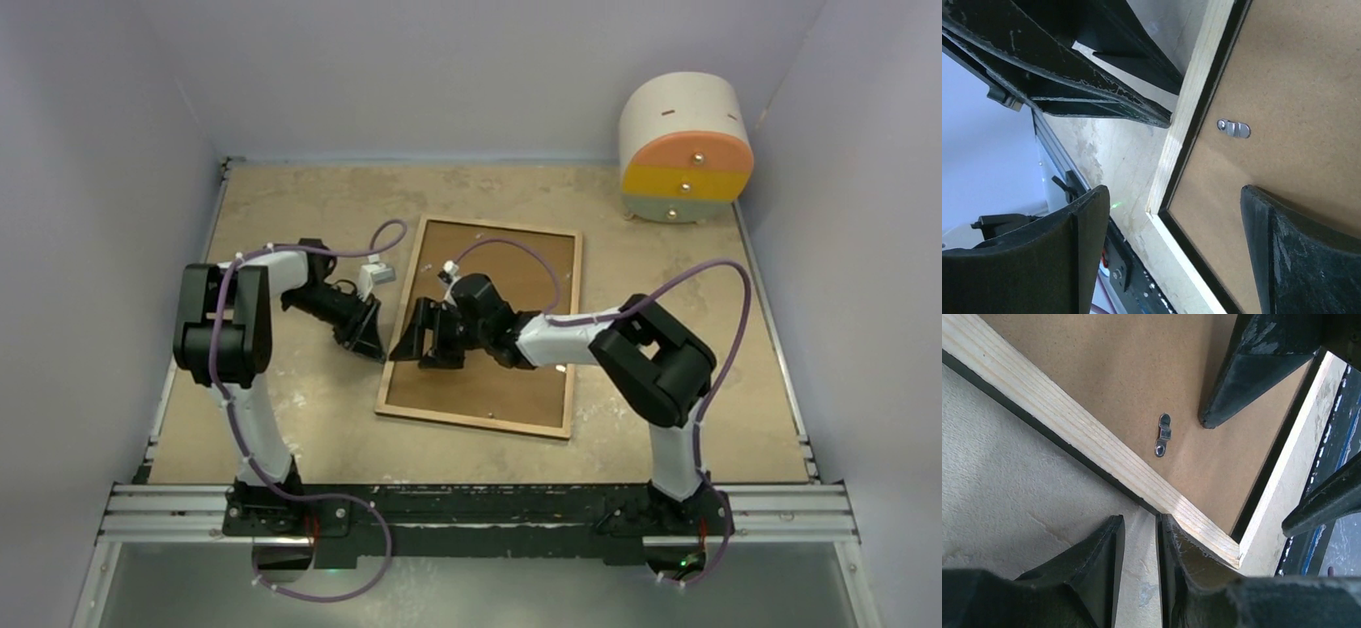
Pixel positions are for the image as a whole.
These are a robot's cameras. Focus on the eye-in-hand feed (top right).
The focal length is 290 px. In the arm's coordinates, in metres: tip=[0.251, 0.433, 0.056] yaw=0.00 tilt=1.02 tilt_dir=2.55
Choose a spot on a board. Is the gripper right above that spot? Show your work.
Board: at (1353, 98)
Going straight down, the gripper lands at: (1220, 174)
Offset right in the image ~ 0.063 m
Offset up in the image ~ 0.054 m
Image right, in the arm's axes = (cos(yaw), sin(yaw)) = (cos(0.00), sin(0.00)) = (1.000, 0.000)
Image up, in the arm's axes = (-sin(yaw), cos(yaw)) = (0.000, 1.000)
Move = offset right * image right + offset up * image up = 0.063 * (1.000, 0.000) + 0.054 * (0.000, 1.000) = (0.063, 0.054) m
New position = tip + move = (0.251, 0.433) + (0.063, 0.054) = (0.314, 0.487) m
Length of the move = sqrt(0.063**2 + 0.054**2) = 0.083 m
Lined up (within 0.02 m)? 0.083 >= 0.02, so no
